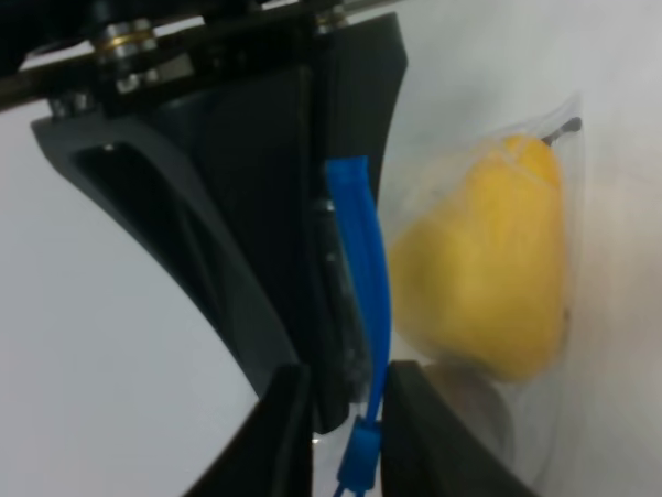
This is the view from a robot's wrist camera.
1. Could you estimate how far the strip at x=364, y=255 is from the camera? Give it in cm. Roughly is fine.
12 cm from the camera.
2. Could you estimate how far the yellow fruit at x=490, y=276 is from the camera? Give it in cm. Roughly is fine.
22 cm from the camera.
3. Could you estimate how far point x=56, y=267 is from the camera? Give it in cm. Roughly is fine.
45 cm from the camera.
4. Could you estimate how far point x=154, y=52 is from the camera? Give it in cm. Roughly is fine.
10 cm from the camera.
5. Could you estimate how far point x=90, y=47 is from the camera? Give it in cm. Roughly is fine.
10 cm from the camera.
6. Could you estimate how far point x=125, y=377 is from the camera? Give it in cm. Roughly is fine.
42 cm from the camera.
